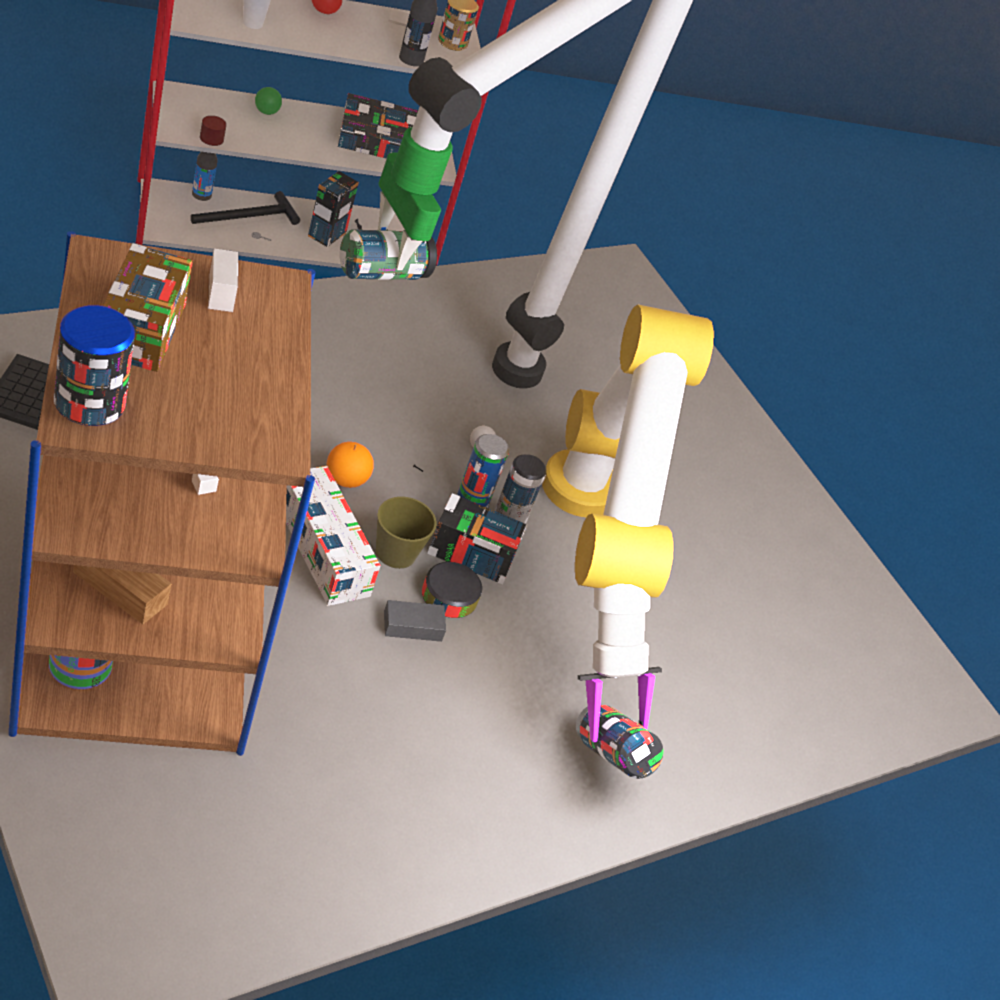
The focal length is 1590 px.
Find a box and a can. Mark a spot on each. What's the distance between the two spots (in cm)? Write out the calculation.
Box: at (333, 541), depth ≈ 226.6 cm
Can: at (484, 469), depth ≈ 239.9 cm
Gap across the image ≈ 23.8 cm
Depth gap = 239.9 - 226.6 = 13.3 cm
Total distance = √(gap across the image² + depth gap²) = √(23.8² + 13.3²) = 27.3 cm
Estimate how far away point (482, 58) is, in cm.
210.8
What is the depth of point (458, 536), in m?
2.35
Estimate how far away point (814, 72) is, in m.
5.17
